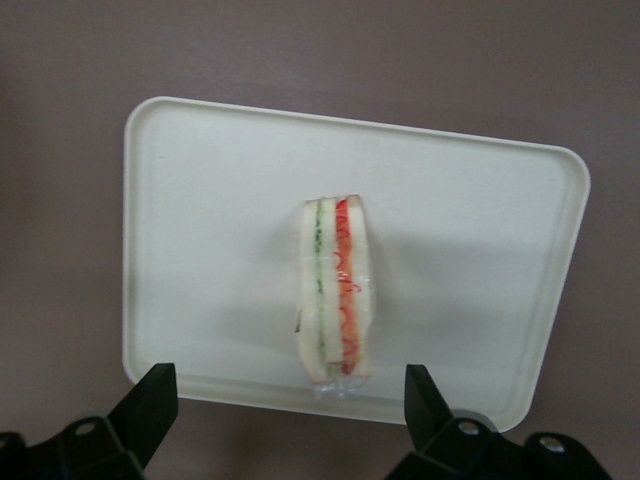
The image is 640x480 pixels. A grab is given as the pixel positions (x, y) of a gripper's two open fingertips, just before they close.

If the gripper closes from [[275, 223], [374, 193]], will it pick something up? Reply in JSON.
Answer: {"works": false, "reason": "slips"}

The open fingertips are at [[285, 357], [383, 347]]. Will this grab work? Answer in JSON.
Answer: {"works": true}

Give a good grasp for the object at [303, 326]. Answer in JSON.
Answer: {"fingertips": [[279, 281], [390, 262]]}

